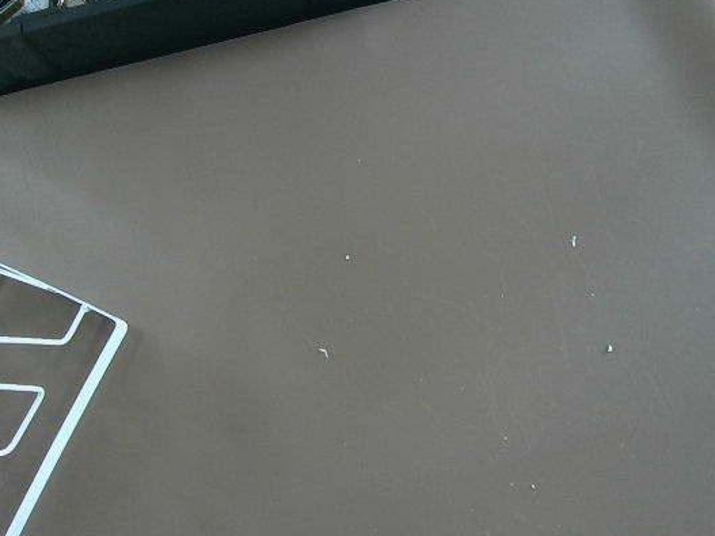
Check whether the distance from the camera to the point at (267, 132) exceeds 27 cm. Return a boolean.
true
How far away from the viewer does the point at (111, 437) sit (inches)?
15.5 in
